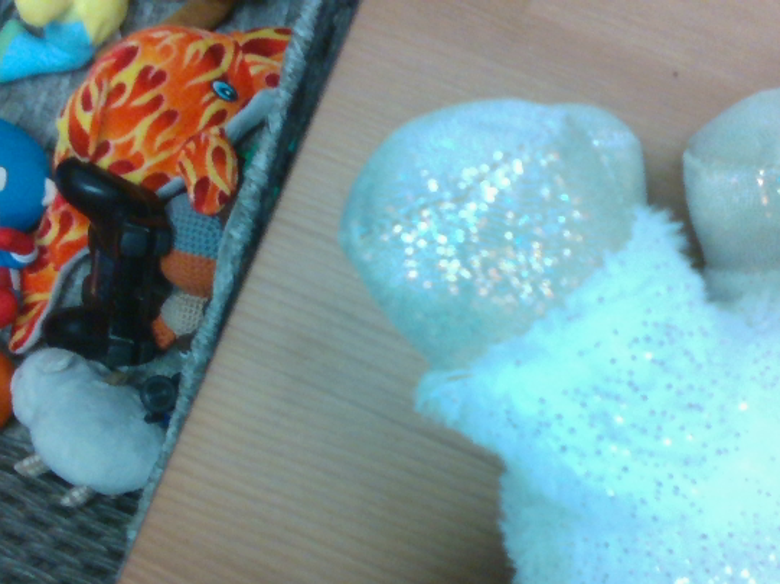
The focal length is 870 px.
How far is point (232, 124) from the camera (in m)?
0.587
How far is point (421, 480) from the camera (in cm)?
19.7
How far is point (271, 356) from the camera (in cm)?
20.0
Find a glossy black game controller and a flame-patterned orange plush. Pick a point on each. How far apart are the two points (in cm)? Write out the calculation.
Glossy black game controller: at (121, 253), depth ≈ 57.7 cm
Flame-patterned orange plush: at (160, 108), depth ≈ 57.8 cm
Offset across the image ≈ 9.8 cm
Depth offset = 57.8 - 57.7 = 0.1 cm
Distance = sqrt(offset across the image^2 + depth offset^2) = sqrt(9.8^2 + 0.1^2) = 9.8 cm
